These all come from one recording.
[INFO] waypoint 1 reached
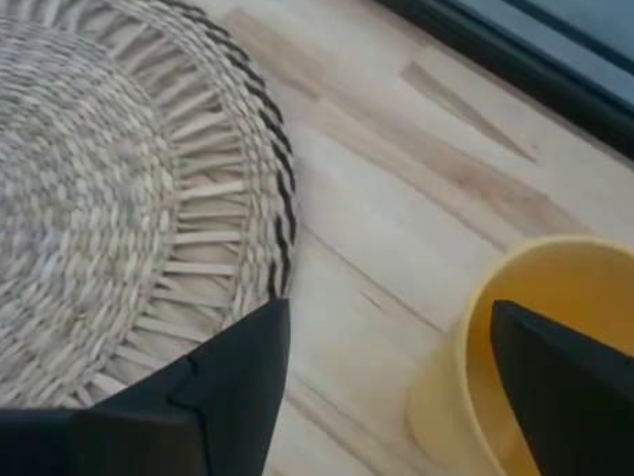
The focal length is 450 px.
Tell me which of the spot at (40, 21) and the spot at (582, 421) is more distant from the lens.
the spot at (40, 21)

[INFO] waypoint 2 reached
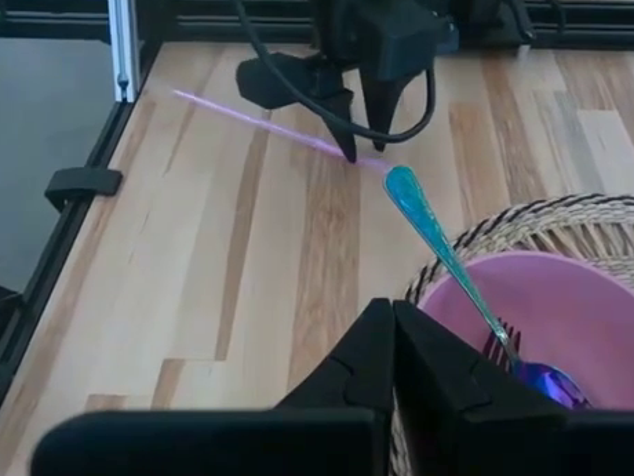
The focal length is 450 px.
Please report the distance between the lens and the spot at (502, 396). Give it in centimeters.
5.9 centimeters

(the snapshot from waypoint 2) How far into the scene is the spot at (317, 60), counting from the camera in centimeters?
34.4 centimeters

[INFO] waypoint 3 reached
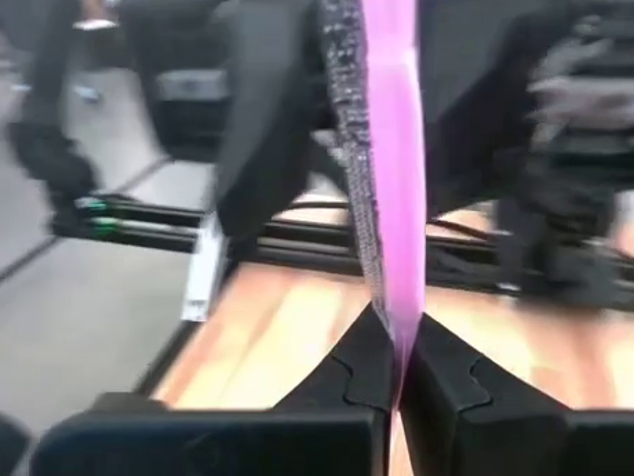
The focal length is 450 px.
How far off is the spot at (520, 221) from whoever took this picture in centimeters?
50.6 centimeters

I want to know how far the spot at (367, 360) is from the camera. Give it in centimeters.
7.2 centimeters

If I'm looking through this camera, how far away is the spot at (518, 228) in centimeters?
50.6 centimeters

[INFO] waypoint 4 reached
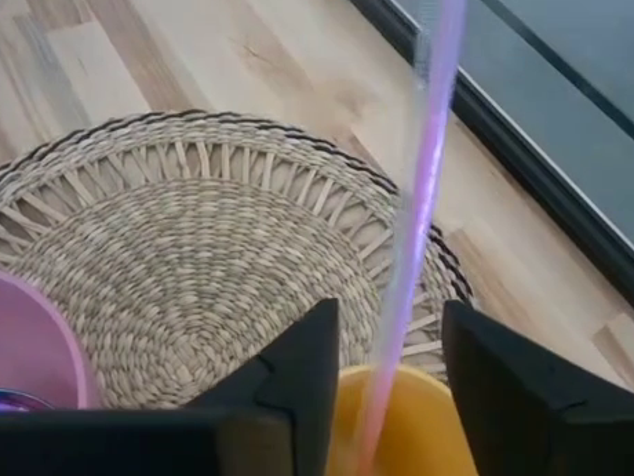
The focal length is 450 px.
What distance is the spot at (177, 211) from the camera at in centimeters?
31.3 centimeters

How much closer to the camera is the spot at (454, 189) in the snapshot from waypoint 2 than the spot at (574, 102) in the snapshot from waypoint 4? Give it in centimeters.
135.2 centimeters

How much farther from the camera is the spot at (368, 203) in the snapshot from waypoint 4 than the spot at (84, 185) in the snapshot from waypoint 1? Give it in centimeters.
9.6 centimeters

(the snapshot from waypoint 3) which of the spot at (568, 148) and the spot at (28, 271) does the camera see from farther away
the spot at (28, 271)

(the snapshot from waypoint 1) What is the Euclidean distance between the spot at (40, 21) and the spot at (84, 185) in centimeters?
12.5 centimeters

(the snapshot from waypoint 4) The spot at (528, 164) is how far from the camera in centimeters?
34.5 centimeters

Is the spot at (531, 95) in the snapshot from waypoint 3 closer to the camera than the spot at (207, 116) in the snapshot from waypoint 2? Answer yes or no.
yes

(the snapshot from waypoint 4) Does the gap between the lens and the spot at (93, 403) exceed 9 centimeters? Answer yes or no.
yes

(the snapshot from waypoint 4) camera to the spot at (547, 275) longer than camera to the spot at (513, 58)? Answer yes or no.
no

